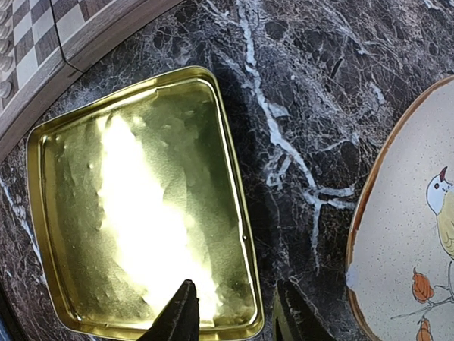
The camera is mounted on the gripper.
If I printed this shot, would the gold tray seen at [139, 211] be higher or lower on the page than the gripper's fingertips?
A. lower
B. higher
B
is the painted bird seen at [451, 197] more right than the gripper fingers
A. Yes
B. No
A
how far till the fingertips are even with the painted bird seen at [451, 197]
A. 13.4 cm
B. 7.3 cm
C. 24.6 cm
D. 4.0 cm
D
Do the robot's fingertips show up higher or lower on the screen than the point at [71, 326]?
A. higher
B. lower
A
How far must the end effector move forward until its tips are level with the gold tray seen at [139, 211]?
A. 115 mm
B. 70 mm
B
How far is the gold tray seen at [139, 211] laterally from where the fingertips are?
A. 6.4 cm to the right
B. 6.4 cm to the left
B
